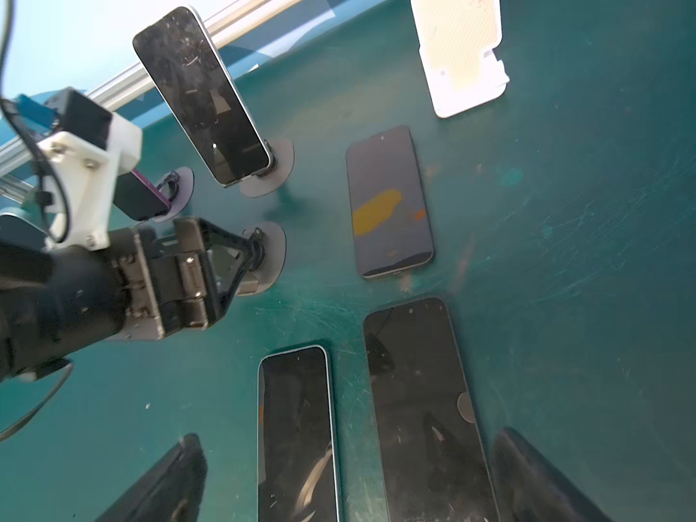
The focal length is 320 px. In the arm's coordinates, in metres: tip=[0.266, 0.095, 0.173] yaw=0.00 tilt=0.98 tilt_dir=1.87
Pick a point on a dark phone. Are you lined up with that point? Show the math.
Dark phone: at (429, 418)
Going straight down, the gripper lands at: (429, 439)
Gap right in the picture ≈ 0.002 m
Gap up in the picture ≈ 0.012 m
Picture right, in the arm's axes = (cos(yaw), sin(yaw)) = (cos(0.00), sin(0.00)) = (1.000, 0.000)
Picture up, in the arm's axes = (-sin(yaw), cos(yaw)) = (0.000, 1.000)
Move = gap right × picture right + gap up × picture up = 0.002 × (1.000, 0.000) + 0.012 × (0.000, 1.000) = (0.002, 0.012) m
Goal = tip + move = (0.266, 0.095) + (0.002, 0.012) = (0.268, 0.107) m
Length of the move = √(0.002² + 0.012²) = 0.012 m
Lined up (within 0.02 m)? 0.012 < 0.02, so yes
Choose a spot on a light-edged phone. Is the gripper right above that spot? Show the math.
Light-edged phone: at (299, 459)
Going straight down, the gripper lands at: (429, 439)
Gap right in the picture ≈ -0.103 m
Gap up in the picture ≈ -0.013 m
Picture right, in the arm's axes = (cos(yaw), sin(yaw)) = (cos(0.00), sin(0.00)) = (1.000, 0.000)
Picture up, in the arm's axes = (-sin(yaw), cos(yaw)) = (0.000, 1.000)
Move = gap right × picture right + gap up × picture up = -0.103 × (1.000, 0.000) + (-0.013) × (0.000, 1.000) = (-0.103, -0.013) m
Goal = tip + move = (0.266, 0.095) + (-0.103, -0.013) = (0.163, 0.082) m
Length of the move = √((-0.103)² + (-0.013)²) = 0.104 m
Lined up (within 0.02 m)? 0.104 ≥ 0.02, so no
